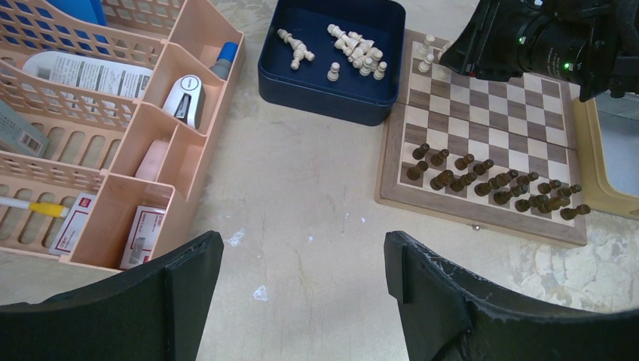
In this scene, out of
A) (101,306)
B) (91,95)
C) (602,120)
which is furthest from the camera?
(602,120)

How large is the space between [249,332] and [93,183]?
229 mm

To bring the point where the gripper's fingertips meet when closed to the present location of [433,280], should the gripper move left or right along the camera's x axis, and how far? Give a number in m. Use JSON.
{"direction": "right", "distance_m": 0.039}

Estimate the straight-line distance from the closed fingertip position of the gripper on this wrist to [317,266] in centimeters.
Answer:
24.7

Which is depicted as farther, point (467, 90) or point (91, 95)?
point (467, 90)

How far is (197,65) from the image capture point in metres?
0.377

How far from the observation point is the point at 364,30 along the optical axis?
51.9cm

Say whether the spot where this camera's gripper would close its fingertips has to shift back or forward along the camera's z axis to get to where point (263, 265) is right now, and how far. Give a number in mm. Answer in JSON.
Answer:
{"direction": "forward", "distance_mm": 226}

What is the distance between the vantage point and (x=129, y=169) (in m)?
0.327

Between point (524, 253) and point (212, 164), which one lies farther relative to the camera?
point (524, 253)

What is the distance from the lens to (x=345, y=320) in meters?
0.368

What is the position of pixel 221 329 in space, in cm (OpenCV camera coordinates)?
(-11.0, 15.6, 34.5)

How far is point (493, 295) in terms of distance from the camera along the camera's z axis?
3.02 inches

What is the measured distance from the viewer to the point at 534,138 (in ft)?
1.537

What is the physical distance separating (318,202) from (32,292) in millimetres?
315

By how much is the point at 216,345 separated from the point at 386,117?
35.4 centimetres

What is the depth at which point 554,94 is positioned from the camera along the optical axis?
507 mm

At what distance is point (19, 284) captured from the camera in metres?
0.329

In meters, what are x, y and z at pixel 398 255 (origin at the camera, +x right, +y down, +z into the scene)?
(0.030, 0.029, 0.132)

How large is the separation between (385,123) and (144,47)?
0.313 metres

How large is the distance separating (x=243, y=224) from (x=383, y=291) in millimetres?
186

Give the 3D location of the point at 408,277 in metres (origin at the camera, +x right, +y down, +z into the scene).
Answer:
(0.031, 0.034, 0.118)

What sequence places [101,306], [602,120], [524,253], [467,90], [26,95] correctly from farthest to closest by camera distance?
[602,120] → [467,90] → [524,253] → [26,95] → [101,306]

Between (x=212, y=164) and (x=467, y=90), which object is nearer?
(x=212, y=164)

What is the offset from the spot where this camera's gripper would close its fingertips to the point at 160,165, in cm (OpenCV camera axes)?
(-16.1, -4.4, 18.4)

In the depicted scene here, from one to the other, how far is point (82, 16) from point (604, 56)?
0.526m

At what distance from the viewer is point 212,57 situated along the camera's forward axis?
0.455 m
